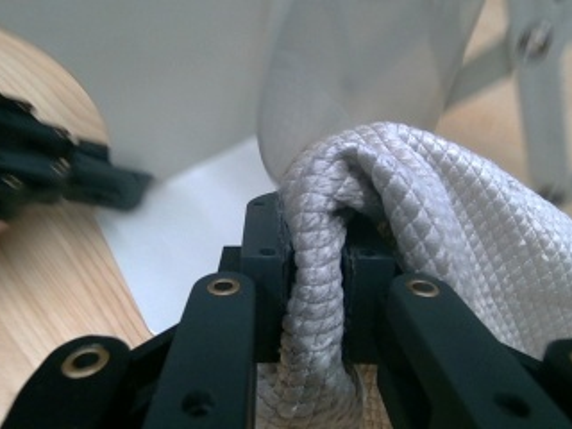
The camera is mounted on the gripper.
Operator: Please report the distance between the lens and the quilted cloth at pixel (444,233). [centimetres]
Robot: 8.5cm
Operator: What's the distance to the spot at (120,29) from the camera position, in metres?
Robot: 0.156m
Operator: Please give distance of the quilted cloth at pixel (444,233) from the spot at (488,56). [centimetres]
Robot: 9.7cm
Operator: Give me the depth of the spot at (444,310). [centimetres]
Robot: 6.8cm
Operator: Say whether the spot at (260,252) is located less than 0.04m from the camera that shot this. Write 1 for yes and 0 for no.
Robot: 0
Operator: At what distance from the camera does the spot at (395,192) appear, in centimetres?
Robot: 8.4cm
